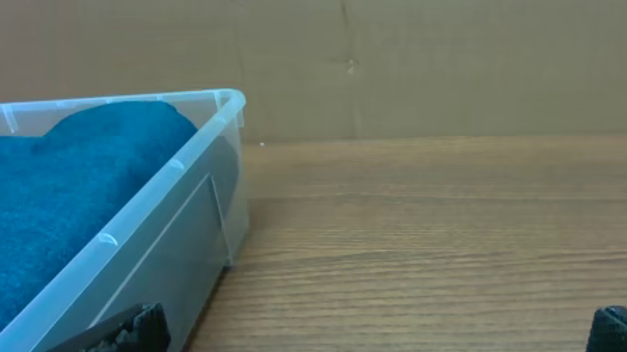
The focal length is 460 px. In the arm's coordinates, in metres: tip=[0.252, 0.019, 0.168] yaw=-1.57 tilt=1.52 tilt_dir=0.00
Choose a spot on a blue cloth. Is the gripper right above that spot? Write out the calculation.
Blue cloth: pixel (31, 199)
Where the gripper would land: below the image
Error right in the image ≈ -0.207 m
Error up in the image ≈ 0.154 m
Image right, in the arm's axes = (cos(yaw), sin(yaw)) = (cos(-1.57), sin(-1.57)) = (0.001, -1.000)
Image up, in the arm's axes = (-sin(yaw), cos(yaw)) = (1.000, 0.001)
Move = error right × image right + error up × image up = -0.207 × (0.001, -1.000) + 0.154 × (1.000, 0.001) = (0.154, 0.207) m
Goal = tip + move = (0.252, 0.019) + (0.154, 0.207) = (0.406, 0.226) m
Distance to move = √(0.154² + 0.207²) = 0.258 m
Lined up (within 0.02 m)? 0.258 ≥ 0.02, so no
